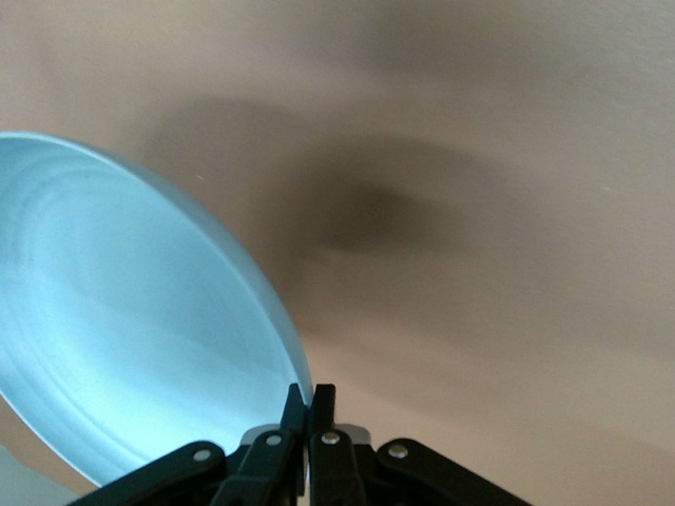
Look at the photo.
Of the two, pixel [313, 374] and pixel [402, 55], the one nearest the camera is pixel [402, 55].
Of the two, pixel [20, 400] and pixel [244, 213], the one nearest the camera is pixel [20, 400].
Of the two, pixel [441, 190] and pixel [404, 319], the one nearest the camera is pixel [441, 190].
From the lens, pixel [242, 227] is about 29.8 cm away.
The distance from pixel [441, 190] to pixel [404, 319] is 9.8 cm.
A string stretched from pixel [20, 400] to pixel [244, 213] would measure 16.5 cm.
